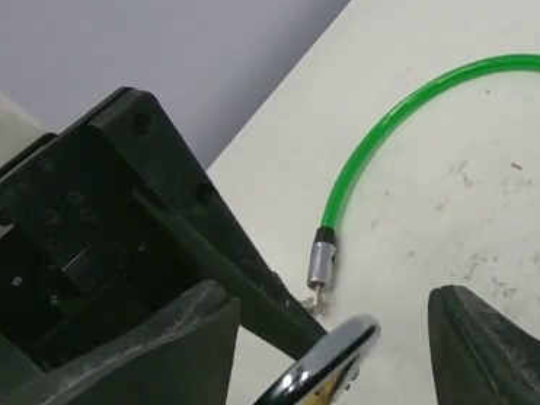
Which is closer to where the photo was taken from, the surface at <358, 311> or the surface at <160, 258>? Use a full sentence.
Between the surface at <358, 311> and the surface at <160, 258>, the one that comes first in depth is the surface at <160, 258>.
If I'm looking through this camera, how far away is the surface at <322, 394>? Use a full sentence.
The depth of the surface at <322, 394> is 200 millimetres.
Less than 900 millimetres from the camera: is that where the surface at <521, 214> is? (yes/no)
Yes
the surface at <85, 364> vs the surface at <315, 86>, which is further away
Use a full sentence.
Given the surface at <85, 364> and the surface at <315, 86>, the farther one from the lens is the surface at <315, 86>.
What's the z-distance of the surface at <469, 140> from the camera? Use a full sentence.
From the lens, the surface at <469, 140> is about 539 millimetres away.
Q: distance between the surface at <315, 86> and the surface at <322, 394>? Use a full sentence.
Taking depth into account, the surface at <315, 86> and the surface at <322, 394> are 595 millimetres apart.
